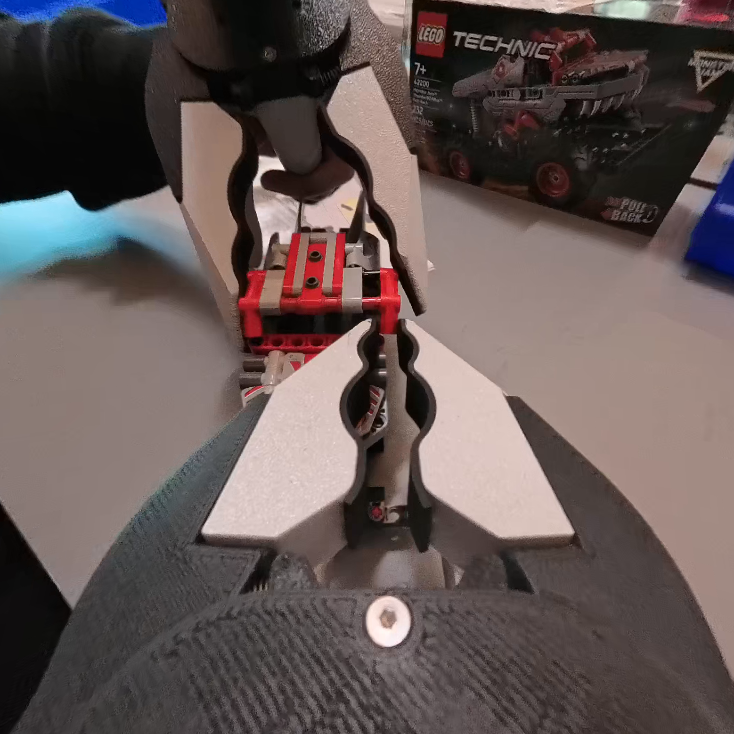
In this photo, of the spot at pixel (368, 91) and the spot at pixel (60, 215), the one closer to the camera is the spot at pixel (368, 91).
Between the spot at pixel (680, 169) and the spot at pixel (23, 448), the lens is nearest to the spot at pixel (23, 448).
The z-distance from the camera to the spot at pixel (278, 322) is 15.9 cm.
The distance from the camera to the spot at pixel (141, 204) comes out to 38.0 cm.
